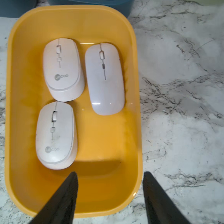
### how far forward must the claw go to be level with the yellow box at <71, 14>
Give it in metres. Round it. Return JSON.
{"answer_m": 0.14}

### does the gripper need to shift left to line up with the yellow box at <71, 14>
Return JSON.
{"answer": true}

